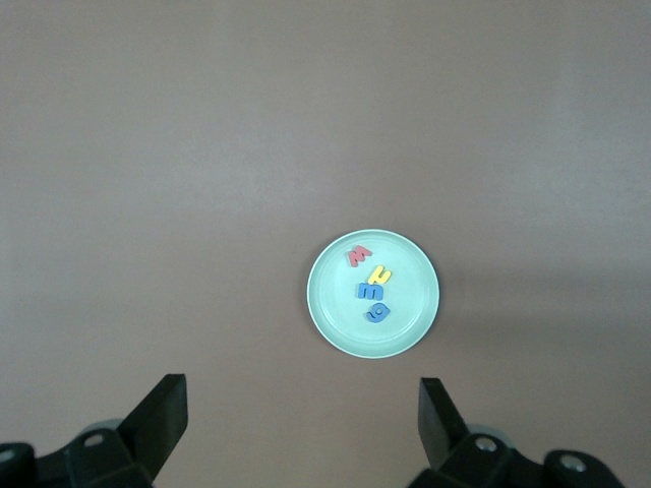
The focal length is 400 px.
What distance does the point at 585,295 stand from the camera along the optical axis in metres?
0.597

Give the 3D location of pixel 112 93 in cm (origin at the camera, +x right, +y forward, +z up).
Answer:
(-35.1, 63.4, 25.2)

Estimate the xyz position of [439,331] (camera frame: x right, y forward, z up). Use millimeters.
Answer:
(175, 621, -132)

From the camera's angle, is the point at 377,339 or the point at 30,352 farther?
the point at 30,352

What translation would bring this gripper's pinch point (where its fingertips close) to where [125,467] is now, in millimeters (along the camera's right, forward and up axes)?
(-37, -73, 11)

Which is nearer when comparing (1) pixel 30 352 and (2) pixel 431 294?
(2) pixel 431 294

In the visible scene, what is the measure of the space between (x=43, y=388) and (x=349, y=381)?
541 millimetres

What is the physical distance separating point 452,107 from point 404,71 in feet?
0.295

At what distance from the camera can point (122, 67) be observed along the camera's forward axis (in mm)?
629

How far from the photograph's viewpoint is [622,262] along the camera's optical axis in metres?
0.588

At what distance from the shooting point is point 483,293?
0.610 m

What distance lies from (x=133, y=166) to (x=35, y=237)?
0.217 meters

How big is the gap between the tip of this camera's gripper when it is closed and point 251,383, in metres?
0.532

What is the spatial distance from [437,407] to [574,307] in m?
0.586

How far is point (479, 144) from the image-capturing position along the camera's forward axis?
1.942 feet

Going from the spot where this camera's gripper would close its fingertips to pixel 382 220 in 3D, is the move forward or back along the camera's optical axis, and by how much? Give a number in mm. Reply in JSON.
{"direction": "forward", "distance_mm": 450}

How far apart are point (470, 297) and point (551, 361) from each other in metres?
0.162

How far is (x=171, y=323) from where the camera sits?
0.660 meters

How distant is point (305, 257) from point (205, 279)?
0.170 metres

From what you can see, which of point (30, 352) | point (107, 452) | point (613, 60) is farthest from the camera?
point (30, 352)

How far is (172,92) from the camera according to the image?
62.5 cm

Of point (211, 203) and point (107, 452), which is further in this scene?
point (211, 203)

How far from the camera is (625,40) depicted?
56.3 centimetres

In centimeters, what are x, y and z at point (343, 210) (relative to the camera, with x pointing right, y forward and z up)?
(2.3, 61.9, 5.9)

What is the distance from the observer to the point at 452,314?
61.7 cm

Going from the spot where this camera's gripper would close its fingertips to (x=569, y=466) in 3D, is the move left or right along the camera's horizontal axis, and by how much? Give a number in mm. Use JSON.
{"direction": "right", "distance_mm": 69}

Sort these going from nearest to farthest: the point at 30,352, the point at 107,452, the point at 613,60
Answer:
the point at 107,452 → the point at 613,60 → the point at 30,352
